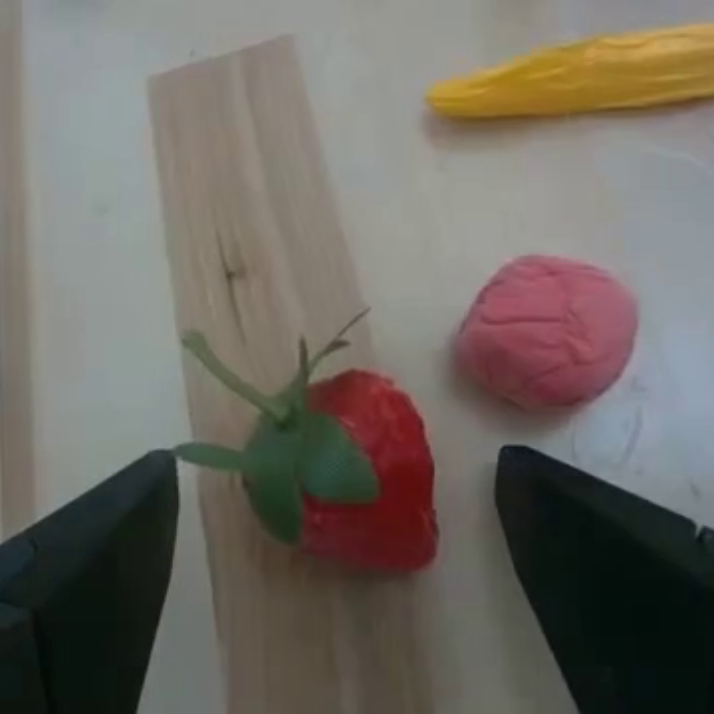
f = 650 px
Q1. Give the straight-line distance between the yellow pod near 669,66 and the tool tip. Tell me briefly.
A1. roughly 9.9cm

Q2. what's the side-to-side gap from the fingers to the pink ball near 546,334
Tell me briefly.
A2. 3.1cm right, roughly.

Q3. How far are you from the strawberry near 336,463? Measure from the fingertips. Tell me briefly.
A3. 1.9cm from the fingertips.

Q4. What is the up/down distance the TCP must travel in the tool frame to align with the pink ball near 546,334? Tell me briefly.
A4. Around 2.4cm up, I think.

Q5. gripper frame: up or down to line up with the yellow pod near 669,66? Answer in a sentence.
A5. Go up.

